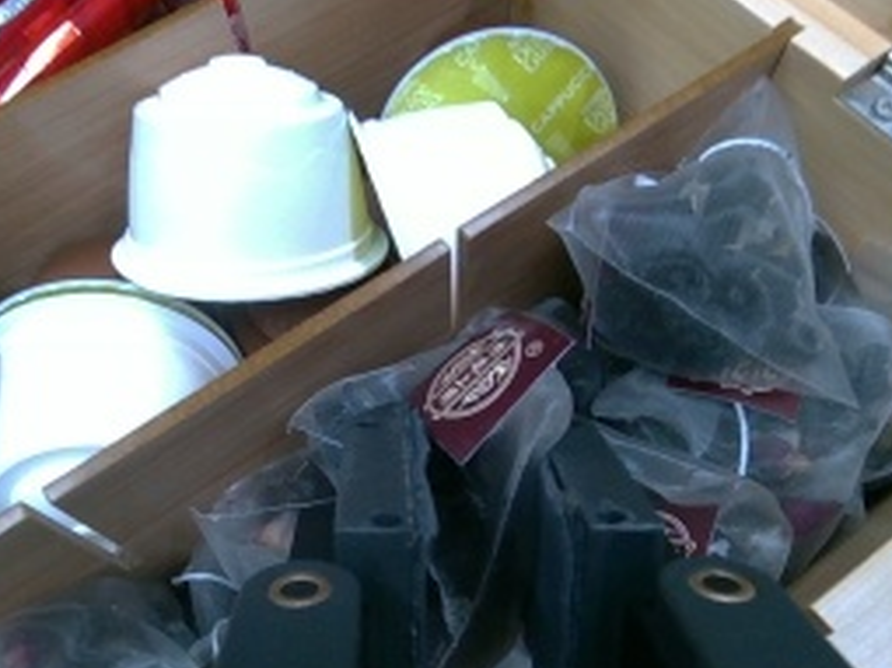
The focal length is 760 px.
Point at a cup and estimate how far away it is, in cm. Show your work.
Position in the image: (253, 229)
Endpoints: (250, 57), (250, 299)
Span in pixels = 299 − 57 = 242 px
True span ≈ 4.3 cm
Depth = focal length × true span ÷ span in pixels = 760 × 4.3 ÷ 242 = 13.5 cm
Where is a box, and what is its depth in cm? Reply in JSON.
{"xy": [15, 187], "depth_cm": 14.1}
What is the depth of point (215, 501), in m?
0.12
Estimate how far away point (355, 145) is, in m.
0.14
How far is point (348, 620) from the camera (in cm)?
6.5
